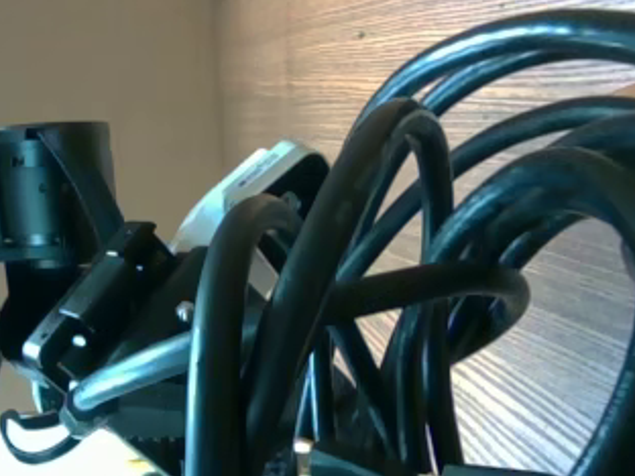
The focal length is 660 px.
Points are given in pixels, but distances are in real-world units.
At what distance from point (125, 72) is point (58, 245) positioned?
0.530 meters

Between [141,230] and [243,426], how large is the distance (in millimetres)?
158

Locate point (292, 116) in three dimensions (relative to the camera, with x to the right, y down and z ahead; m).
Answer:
(-0.023, -0.102, 0.569)

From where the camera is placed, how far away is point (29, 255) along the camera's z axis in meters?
0.272

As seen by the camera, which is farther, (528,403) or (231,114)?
(231,114)

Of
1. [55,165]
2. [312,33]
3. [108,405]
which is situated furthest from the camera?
[312,33]

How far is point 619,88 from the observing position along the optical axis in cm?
25.6

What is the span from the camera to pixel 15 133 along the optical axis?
0.270 m

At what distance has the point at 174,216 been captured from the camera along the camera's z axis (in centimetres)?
80.7

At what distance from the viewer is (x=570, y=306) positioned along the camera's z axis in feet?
0.939

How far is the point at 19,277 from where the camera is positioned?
27.7 cm

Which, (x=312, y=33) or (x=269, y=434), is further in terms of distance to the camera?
(x=312, y=33)

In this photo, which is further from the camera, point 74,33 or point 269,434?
point 74,33

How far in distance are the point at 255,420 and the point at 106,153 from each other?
0.235 metres

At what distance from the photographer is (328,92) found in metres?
0.492

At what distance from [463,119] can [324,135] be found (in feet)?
0.582

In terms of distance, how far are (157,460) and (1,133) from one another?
0.156 meters

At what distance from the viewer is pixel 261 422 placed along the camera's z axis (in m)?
0.083

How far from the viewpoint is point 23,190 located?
0.888ft

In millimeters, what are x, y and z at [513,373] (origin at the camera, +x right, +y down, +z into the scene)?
(91, 64, 325)

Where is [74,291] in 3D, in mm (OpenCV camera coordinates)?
(-82, 18, 214)

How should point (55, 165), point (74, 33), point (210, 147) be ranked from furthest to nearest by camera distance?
point (210, 147) > point (74, 33) > point (55, 165)
